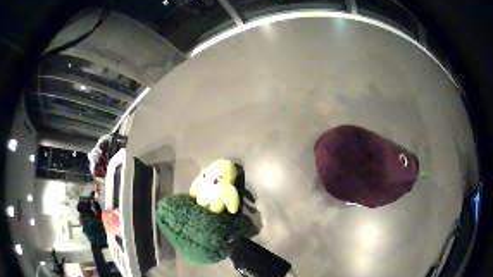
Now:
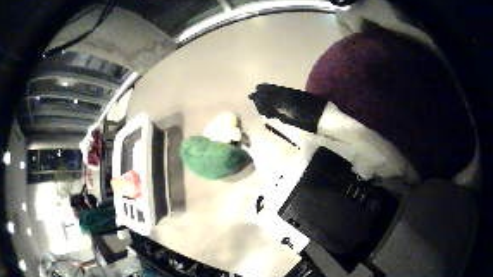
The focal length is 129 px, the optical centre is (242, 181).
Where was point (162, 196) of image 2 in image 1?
[149, 245]
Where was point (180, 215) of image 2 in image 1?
[169, 268]
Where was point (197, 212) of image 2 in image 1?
[186, 269]
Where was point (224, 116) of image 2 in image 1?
[220, 165]
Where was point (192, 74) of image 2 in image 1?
[190, 97]
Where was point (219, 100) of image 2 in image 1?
[217, 135]
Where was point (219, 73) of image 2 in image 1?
[220, 96]
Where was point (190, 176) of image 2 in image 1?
hidden
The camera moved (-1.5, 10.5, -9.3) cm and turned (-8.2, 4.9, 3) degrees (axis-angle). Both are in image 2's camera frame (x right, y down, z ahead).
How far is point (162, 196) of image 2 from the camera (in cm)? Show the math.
Same point in image 1: (149, 245)
Lens distortion: too large to triangulate
Depth by eye ≈ 37.9 cm
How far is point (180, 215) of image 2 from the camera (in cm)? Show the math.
Same point in image 1: (169, 268)
Lens distortion: too large to triangulate
Depth by eye ≈ 42.0 cm
